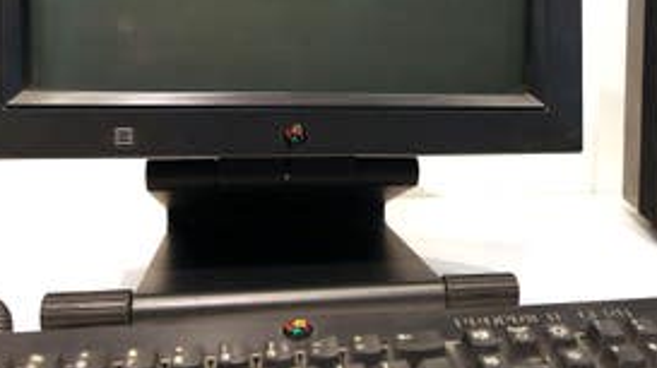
The estimated length of the monitor stand seen at (280, 244) is 11.9 inches.
Along the camera's viewing axis, the monitor stand seen at (280, 244) is 21.5 inches out.
